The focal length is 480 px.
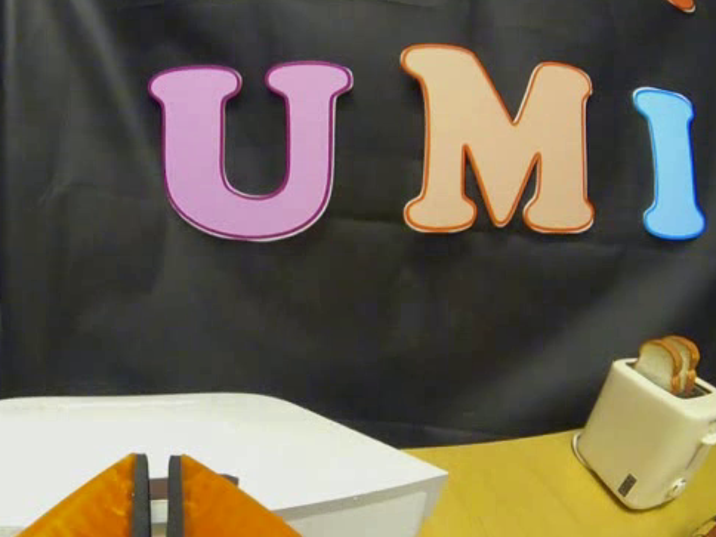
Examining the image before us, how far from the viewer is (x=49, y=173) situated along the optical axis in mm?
598

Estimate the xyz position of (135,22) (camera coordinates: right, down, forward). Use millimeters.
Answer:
(-318, -455, 603)

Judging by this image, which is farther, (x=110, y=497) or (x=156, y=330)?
(x=156, y=330)

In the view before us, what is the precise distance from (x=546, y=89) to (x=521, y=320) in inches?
16.04

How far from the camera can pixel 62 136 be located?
601 millimetres

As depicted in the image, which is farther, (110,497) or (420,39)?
(420,39)

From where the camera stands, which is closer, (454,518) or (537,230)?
(454,518)

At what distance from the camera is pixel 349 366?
745 millimetres

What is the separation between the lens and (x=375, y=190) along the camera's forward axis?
67.7 cm

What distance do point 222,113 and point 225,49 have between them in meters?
0.118

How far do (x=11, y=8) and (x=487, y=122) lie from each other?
78.2cm

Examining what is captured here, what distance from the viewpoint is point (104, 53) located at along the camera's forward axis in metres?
0.596

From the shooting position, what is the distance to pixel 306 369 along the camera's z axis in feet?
2.413

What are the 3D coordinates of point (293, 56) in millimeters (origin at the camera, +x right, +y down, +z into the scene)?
(-71, -350, 634)

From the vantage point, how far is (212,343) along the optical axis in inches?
27.59

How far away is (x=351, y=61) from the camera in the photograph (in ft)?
2.091

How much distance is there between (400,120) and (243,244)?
312 millimetres
